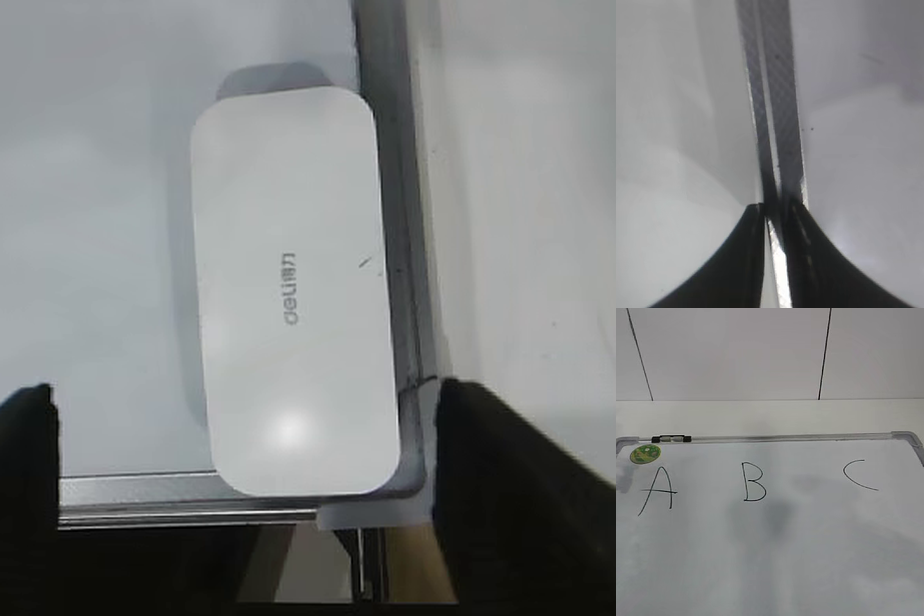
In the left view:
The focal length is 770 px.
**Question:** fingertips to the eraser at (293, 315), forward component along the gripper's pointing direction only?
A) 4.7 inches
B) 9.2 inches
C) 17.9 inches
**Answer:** A) 4.7 inches

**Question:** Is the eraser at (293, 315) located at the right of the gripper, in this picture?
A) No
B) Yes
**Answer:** B) Yes

